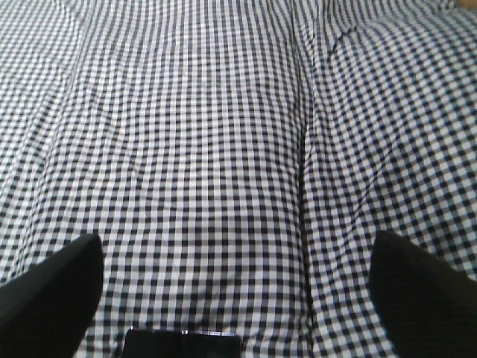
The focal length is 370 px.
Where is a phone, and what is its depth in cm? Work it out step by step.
Location: (144, 343)
Edges: (125, 342), (241, 342)
Apparent size = 241 - 125 = 116 px
Real size ≈ 16.7 cm
Depth = focal length × real size / apparent size = 370 × 16.7 / 116 = 53.3 cm
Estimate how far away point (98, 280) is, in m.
0.106
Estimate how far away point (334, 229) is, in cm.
66.8
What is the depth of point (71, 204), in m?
0.632
